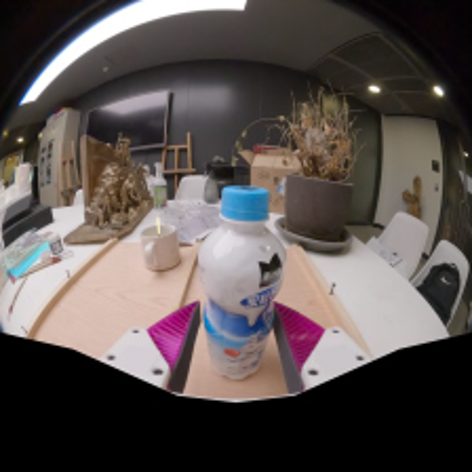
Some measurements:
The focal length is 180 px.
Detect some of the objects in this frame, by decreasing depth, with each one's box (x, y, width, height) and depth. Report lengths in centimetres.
1. wooden easel: [162, 133, 34, 61], 232.2 cm
2. black television: [86, 91, 85, 59], 190.0 cm
3. white chair: [175, 175, 31, 25], 185.1 cm
4. cardboard box: [251, 154, 50, 61], 79.3 cm
5. bronze sculpture: [65, 135, 87, 109], 63.3 cm
6. gray plant pot: [284, 175, 70, 67], 46.8 cm
7. white mug: [141, 225, 40, 45], 35.4 cm
8. wooden tray: [30, 242, 339, 158], 28.2 cm

